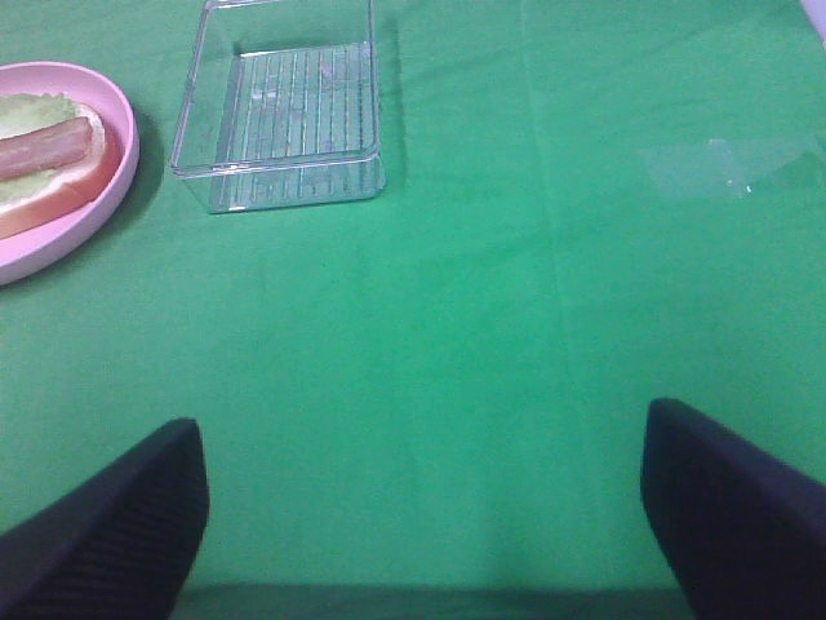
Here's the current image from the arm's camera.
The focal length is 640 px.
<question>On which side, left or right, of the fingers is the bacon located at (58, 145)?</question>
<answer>left</answer>
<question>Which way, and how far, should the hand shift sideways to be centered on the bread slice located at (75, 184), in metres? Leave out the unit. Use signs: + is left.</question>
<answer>+0.221</answer>
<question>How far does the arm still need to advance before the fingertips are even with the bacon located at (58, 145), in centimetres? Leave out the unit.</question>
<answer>35.5</answer>
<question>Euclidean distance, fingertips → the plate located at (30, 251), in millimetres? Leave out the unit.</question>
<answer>366</answer>
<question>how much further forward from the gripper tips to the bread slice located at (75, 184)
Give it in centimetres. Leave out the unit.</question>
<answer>33.8</answer>
